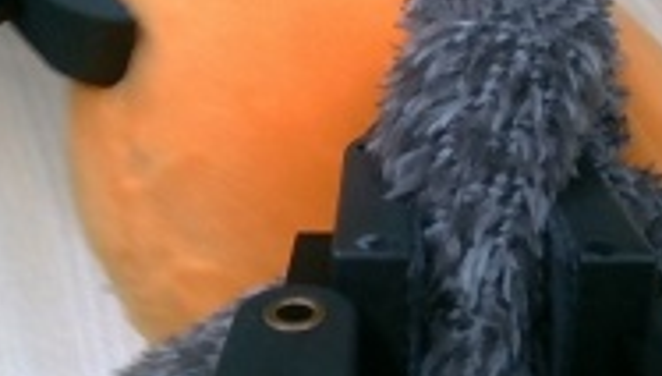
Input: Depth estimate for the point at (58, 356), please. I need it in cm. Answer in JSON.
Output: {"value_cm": 21.8}
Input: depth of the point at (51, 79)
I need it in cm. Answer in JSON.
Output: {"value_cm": 28.3}
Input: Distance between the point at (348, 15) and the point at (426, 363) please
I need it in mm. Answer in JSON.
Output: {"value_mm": 52}
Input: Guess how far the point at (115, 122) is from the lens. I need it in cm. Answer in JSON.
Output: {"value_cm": 11.9}
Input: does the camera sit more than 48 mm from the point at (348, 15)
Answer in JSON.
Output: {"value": true}
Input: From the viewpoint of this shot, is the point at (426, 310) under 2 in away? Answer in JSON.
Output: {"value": false}
